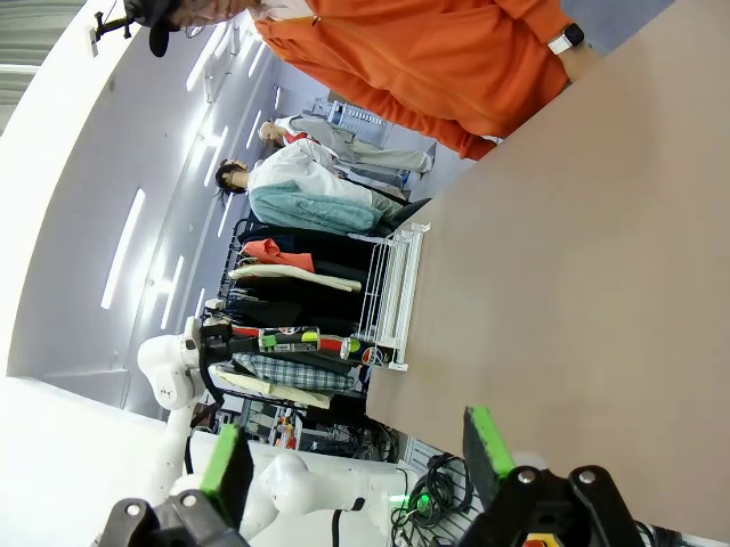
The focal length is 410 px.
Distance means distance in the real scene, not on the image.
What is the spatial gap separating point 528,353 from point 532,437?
11.9cm

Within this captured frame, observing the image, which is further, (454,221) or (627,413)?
(454,221)

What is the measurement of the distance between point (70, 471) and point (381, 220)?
79.66 inches

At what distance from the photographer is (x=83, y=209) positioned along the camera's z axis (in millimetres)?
2303

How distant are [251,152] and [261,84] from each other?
0.981 metres

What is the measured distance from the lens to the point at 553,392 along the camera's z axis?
47.1 cm

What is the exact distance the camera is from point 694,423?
269 millimetres

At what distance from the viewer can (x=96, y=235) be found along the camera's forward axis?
2.528 m

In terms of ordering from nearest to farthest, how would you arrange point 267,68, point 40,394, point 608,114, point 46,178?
point 608,114 < point 40,394 < point 46,178 < point 267,68

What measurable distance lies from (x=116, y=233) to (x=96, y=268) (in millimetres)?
352

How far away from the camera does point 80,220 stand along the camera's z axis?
2.286m

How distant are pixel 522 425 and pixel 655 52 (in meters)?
0.535

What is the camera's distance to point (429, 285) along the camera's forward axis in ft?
3.094

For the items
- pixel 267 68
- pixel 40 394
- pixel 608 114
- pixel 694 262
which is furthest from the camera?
pixel 267 68

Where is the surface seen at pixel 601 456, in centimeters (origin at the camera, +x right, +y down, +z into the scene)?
(25.3, 18.8, 36.5)

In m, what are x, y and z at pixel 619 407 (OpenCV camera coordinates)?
(0.268, 0.133, 0.364)

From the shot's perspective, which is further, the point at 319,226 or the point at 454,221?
the point at 319,226

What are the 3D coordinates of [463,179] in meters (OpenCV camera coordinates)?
(0.224, -0.234, 0.907)

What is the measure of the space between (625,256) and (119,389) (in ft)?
12.743

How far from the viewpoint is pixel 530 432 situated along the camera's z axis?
48.8 cm

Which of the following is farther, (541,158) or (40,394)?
(40,394)

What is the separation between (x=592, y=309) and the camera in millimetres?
445

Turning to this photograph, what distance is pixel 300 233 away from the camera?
2.343 m
